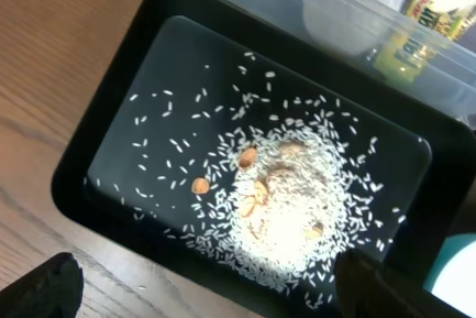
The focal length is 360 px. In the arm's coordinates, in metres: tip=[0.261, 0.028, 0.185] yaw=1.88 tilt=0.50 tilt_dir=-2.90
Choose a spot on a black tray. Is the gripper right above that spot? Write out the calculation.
Black tray: pixel (191, 37)
Going straight down, the gripper lands at: (193, 196)
Error right in the picture ≈ -0.003 m
Error up in the picture ≈ 0.128 m
Picture right, in the arm's axes = (cos(yaw), sin(yaw)) = (cos(1.88), sin(1.88)) = (-0.304, 0.953)
Picture up, in the arm's axes = (-sin(yaw), cos(yaw)) = (-0.953, -0.304)
Move = error right × picture right + error up × picture up = -0.003 × (-0.304, 0.953) + 0.128 × (-0.953, -0.304) = (-0.121, -0.042) m
Goal = tip + move = (0.261, 0.028) + (-0.121, -0.042) = (0.140, -0.014) m
Distance to move = √((-0.121)² + (-0.042)²) = 0.128 m
Lined up (within 0.02 m)? 0.128 ≥ 0.02, so no
